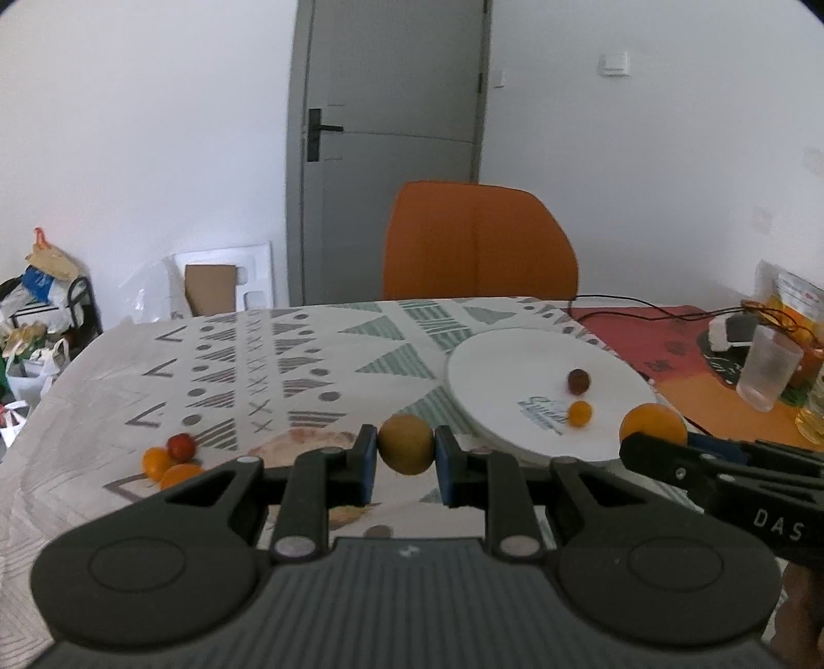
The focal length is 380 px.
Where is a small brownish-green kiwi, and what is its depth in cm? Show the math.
Position in the image: (406, 444)
Edge pixels: (406, 414), (406, 475)
Size in the image = 475 - 414 = 61 px
True size ≈ 2.4 cm
Distance from the camera = focal length × true size / size in the image = 380 × 2.4 / 61 = 15.0 cm
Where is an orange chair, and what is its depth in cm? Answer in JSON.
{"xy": [479, 242], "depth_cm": 83.8}
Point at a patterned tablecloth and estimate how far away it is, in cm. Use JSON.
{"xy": [309, 361], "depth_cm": 39.0}
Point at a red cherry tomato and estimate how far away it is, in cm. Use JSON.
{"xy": [181, 445], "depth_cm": 24.7}
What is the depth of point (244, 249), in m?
1.523
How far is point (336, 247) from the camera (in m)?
1.662
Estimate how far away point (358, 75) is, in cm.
132.5
